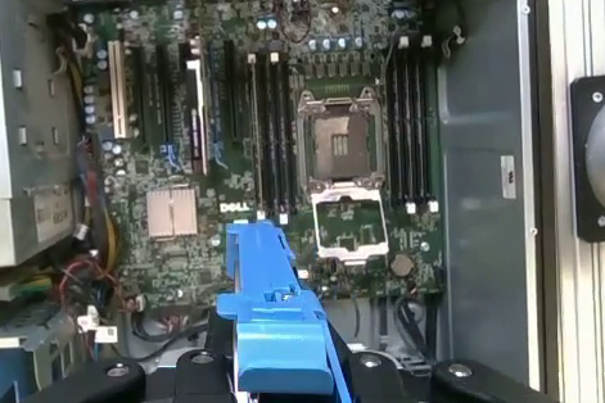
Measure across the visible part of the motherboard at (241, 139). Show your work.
True span ≈ 31.0 cm
Opposite edges: (99, 149), (436, 127)
Apparent span = sqrt((436 - 99)^2 + (149 - 127)^2) = 338 px
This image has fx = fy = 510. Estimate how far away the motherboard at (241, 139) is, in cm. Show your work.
Distance = focal length * true span / apparent span = 510 * 31.0 / 338 = 46.8 cm
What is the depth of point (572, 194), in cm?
49.9
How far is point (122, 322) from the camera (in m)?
0.48
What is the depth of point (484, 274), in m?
0.40
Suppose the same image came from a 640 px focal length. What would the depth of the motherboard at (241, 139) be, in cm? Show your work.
Distance = focal length * true span / apparent span = 640 * 31.0 / 338 = 58.7 cm
